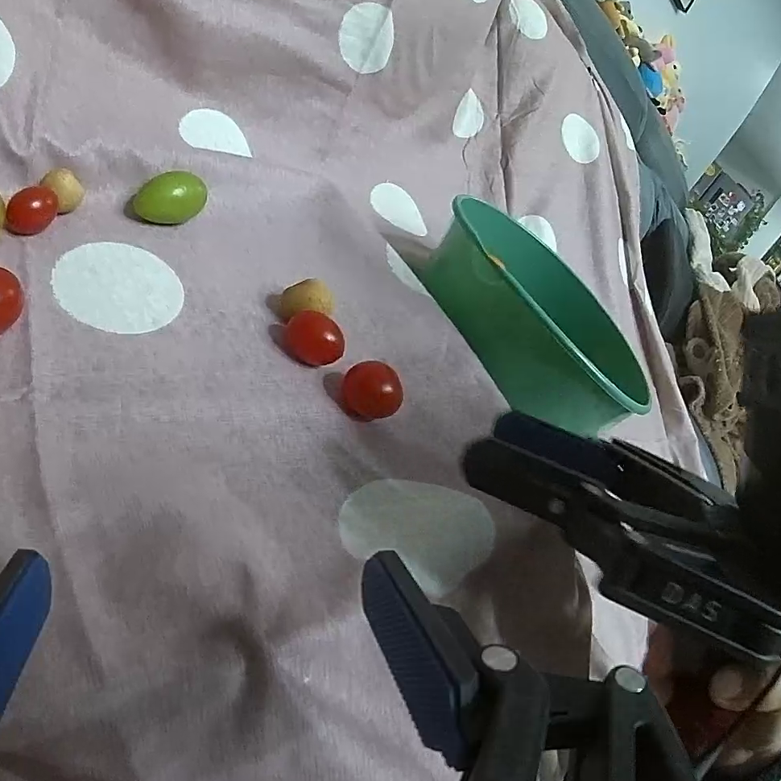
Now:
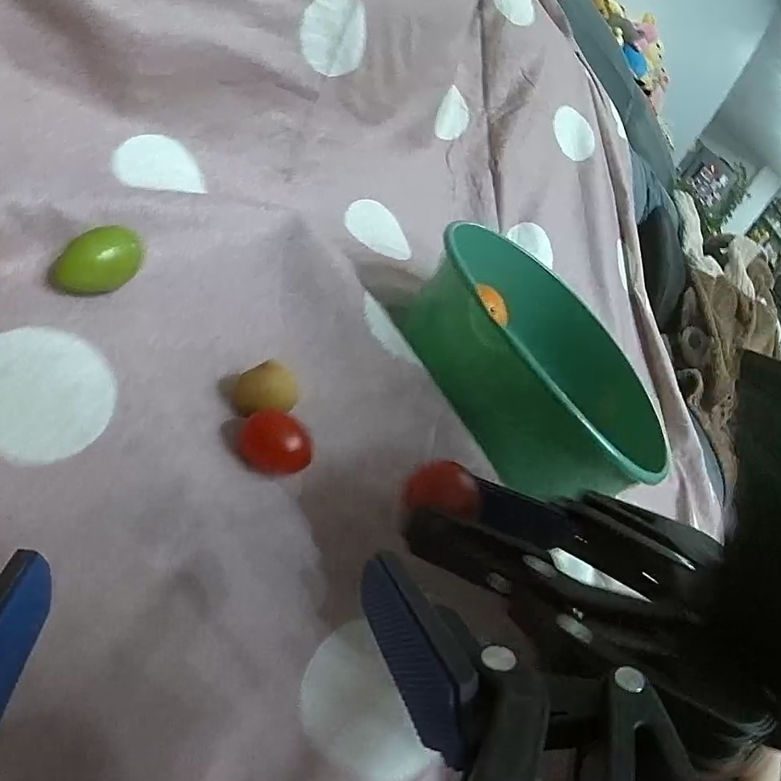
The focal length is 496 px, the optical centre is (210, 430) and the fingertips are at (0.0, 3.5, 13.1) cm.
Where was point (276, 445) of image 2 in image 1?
[314, 337]
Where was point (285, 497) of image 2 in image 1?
[320, 381]
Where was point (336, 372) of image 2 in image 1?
[363, 298]
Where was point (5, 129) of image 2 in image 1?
[94, 88]
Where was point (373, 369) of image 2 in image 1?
[394, 298]
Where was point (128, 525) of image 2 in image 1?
[193, 385]
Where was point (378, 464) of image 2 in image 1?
[398, 362]
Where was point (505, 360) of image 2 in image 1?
[504, 296]
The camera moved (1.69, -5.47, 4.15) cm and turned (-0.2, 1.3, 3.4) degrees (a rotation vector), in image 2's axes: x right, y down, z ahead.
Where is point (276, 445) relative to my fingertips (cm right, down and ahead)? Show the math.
In image 1: (314, 337)
Lens distortion: small
Corrected for the turn = (314, 337) rotated by (0.2, -1.3, -3.4) degrees = (297, 330)
Disparity in y = 330 − 445 = -115 px
Pixels from centre = 330 − 430 = -100 px
Depth = (focal length × move down − pixels from centre × move ahead) / disparity = (496 × (-5.47) − (-100) × 4.15) / (-115) = (-2713.12 − (-415)) / (-115) = -2298.12 / (-115) = 20.0 cm
Right of the camera = (x − centre x) × depth / focal length = (276 − 210) × 20.0 / 496 = 2.7 cm
Down from the camera = (y − centre y) × depth / focal length = (445 − 430) × 20.0 / 496 = 0.6 cm
Offset = (right, down, depth) − fingertips = (2.7, 0.6, 20.0) − (0.0, 3.5, 13.1) = (2.7, -2.9, 6.9) cm
Between the fingers? no
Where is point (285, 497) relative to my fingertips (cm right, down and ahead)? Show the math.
In image 1: (320, 381)
Lens distortion: small
Corrected for the turn = (320, 381) rotated by (0.2, -1.3, -3.4) degrees = (305, 373)
Disparity in y = 373 − 497 = -124 px
Pixels from centre = 373 − 430 = -57 px
Depth = (focal length × move down − pixels from centre × move ahead) / disparity = (496 × (-5.47) − (-57) × 4.15) / (-124) = (-2713.12 − (-236.55)) / (-124) = -2476.57 / (-124) = 20.0 cm
Right of the camera = (x − centre x) × depth / focal length = (285 − 210) × 20.0 / 496 = 3.0 cm
Down from the camera = (y − centre y) × depth / focal length = (497 − 430) × 20.0 / 496 = 2.7 cm
Offset = (right, down, depth) − fingertips = (3.0, 2.7, 20.0) − (0.0, 3.5, 13.1) = (3.0, -0.8, 6.9) cm
Between the fingers? no
